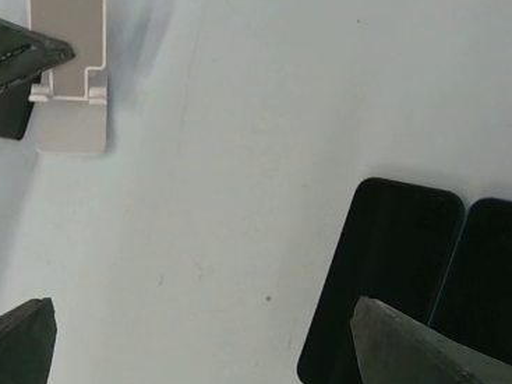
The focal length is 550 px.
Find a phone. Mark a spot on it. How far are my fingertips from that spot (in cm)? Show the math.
Where the fingertips would meet: at (202, 308), depth ≈ 14.9 cm
Phone: at (401, 229), depth ≈ 34.7 cm
Forward = object depth - fingertip depth = 34.7 - 14.9 = 19.8 cm
Right of the fingertips ≈ 12.5 cm
Down from the fingertips ≈ -2.8 cm
Total distance = √(forward² + right² + down²) = √(19.8² + 12.5² + (-2.8)²) = 23.6 cm
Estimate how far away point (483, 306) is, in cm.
30.9
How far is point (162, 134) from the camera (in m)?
0.501
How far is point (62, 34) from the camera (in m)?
0.467
